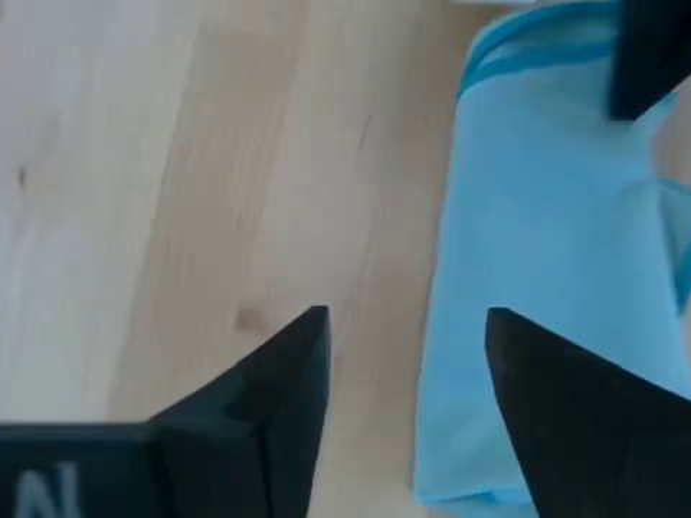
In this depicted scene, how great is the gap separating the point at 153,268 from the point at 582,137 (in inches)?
7.13

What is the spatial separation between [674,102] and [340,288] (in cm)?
16.8

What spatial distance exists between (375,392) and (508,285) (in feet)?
0.229

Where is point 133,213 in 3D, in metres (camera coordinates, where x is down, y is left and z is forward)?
(-0.020, 0.093, 0.206)

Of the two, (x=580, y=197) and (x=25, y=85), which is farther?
(x=25, y=85)

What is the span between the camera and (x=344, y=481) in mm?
191

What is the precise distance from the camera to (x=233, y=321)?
7.87 inches

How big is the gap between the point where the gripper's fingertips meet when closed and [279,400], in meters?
0.045

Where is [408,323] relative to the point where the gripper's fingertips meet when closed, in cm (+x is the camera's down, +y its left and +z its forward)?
(0.8, -1.4, 8.8)

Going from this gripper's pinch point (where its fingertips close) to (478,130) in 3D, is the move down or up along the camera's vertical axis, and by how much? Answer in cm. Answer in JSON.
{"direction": "up", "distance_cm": 6.8}

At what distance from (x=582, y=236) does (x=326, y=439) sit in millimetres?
129

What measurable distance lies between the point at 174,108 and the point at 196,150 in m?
0.022

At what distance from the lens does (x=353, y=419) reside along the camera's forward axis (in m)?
0.194

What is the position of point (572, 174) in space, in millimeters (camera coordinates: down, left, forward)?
(-31, -85, 172)

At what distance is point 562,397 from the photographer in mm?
73

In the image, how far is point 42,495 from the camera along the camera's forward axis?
0.037 meters

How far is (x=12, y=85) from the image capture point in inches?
8.42

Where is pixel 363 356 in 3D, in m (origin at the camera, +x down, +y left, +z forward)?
(0.041, -0.008, 0.196)

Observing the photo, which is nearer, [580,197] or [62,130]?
[580,197]

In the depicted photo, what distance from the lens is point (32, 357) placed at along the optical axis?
202 mm

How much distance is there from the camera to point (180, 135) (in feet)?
0.684

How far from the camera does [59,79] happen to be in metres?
0.213

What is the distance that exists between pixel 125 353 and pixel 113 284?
0.100 feet

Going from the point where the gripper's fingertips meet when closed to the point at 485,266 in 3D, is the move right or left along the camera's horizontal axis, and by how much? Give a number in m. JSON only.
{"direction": "right", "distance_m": 0.040}
